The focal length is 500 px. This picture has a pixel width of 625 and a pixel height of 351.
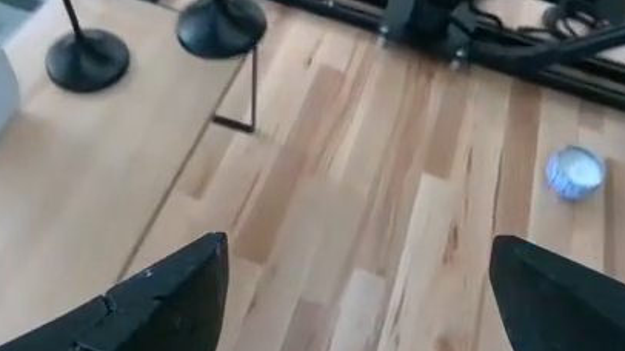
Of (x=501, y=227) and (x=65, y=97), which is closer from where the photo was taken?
(x=65, y=97)

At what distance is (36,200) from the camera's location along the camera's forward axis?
366mm

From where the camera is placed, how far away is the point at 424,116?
64.6 cm

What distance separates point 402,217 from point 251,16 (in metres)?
0.28

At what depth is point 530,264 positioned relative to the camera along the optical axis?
0.294 feet

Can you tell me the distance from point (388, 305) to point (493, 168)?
9.04 inches

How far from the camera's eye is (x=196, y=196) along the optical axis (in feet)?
1.80

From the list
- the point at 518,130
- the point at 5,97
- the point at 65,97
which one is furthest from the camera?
the point at 518,130

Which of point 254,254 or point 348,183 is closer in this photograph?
point 254,254

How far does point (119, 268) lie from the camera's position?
34.7cm

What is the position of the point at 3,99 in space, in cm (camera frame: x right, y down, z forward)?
(-23.5, -5.8, 37.9)

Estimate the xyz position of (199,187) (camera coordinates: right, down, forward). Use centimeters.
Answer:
(-12.5, 1.3, 55.5)

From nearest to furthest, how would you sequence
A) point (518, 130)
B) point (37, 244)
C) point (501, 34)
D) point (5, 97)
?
point (37, 244), point (5, 97), point (518, 130), point (501, 34)

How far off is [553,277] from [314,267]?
0.45 m

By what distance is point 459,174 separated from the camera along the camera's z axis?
604 mm

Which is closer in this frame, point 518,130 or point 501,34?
point 518,130

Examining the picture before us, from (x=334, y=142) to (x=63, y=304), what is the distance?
0.36 meters

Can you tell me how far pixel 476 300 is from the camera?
1.704 ft

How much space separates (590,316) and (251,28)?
359 mm

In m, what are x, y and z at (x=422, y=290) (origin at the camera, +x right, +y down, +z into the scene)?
(0.115, 0.120, 0.519)

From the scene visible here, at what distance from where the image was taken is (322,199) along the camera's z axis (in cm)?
56.4

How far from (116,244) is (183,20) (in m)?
0.17

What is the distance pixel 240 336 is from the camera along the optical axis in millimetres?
475
